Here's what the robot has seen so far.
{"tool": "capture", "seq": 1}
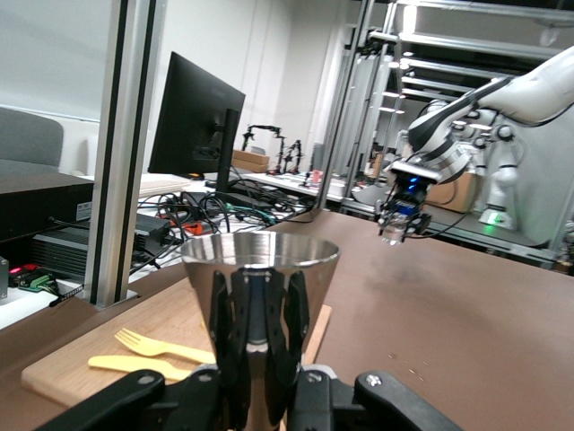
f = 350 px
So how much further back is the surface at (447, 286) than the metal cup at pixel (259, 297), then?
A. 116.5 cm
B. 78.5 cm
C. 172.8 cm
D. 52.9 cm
B
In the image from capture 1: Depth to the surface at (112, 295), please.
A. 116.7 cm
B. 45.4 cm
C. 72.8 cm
B
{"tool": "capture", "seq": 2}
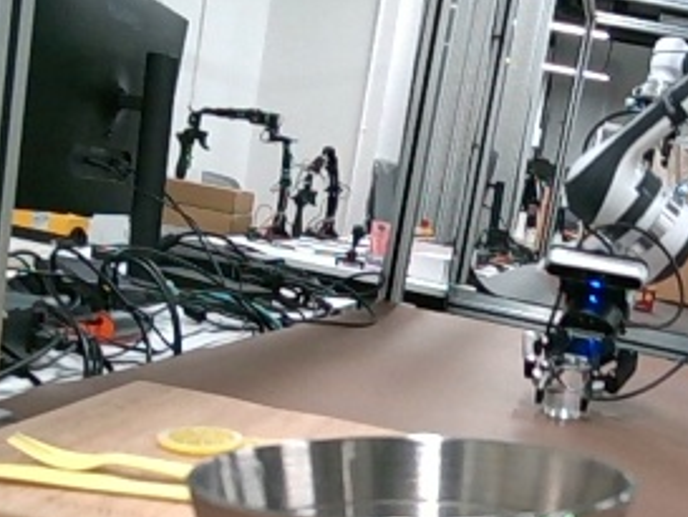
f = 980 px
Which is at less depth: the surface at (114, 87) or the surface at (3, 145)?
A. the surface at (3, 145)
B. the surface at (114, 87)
A
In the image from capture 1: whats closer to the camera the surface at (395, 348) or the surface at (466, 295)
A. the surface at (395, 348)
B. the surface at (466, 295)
A
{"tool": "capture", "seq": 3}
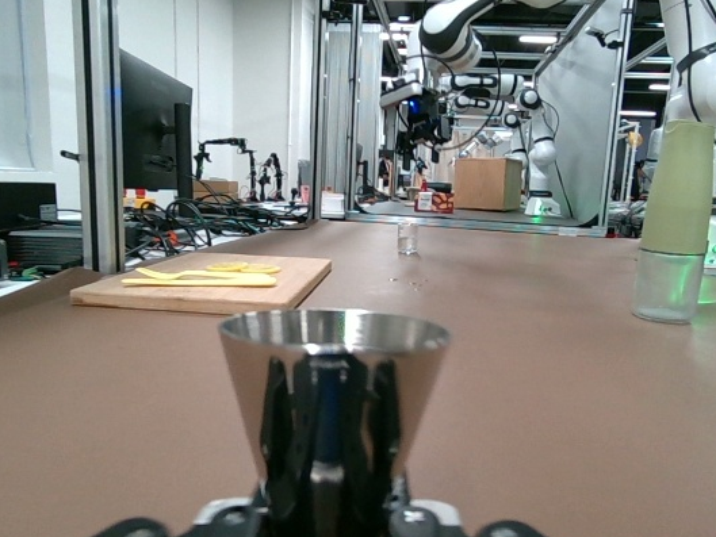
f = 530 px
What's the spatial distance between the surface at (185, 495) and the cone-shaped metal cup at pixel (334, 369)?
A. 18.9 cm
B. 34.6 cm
A
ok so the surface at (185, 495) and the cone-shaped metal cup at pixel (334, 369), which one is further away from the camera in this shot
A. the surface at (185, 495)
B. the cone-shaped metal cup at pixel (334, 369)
A
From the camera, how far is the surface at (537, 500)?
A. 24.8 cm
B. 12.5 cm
A
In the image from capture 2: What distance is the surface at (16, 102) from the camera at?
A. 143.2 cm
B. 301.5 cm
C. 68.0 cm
C
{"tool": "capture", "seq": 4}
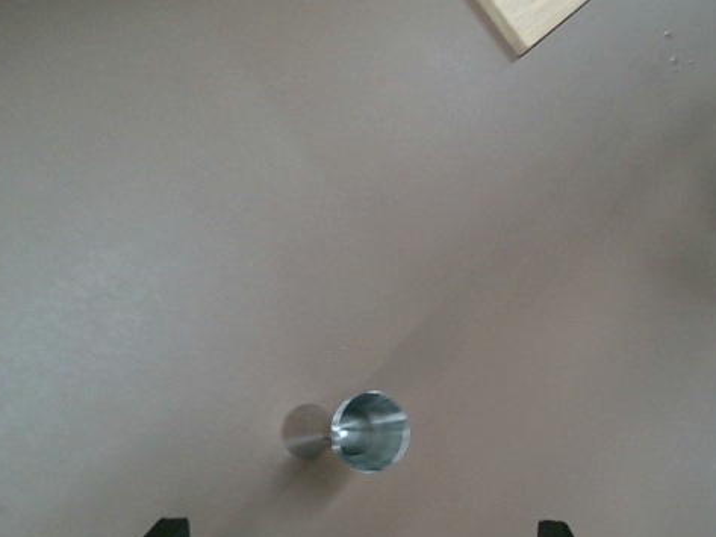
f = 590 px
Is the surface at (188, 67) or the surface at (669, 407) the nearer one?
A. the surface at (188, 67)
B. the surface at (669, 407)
A
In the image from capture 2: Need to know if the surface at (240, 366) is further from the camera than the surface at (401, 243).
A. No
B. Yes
A
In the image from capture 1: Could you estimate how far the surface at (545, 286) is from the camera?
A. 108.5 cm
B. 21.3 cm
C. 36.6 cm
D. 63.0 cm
A
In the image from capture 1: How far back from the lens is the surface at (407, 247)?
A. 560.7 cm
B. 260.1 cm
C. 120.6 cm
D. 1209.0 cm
C
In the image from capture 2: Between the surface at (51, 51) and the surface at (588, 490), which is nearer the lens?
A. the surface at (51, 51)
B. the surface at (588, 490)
B
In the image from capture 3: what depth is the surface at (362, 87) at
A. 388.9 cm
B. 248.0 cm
B
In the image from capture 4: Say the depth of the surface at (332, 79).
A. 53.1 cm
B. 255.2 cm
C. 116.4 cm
A
